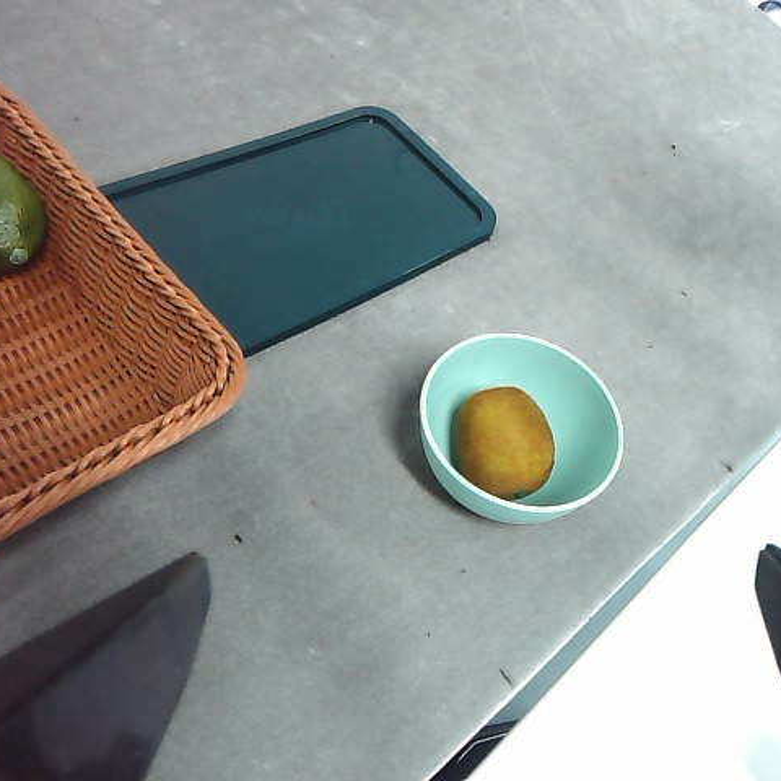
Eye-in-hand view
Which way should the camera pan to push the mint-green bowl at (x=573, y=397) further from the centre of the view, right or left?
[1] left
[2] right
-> 1
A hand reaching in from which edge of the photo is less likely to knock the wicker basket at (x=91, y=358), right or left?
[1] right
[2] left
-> 1
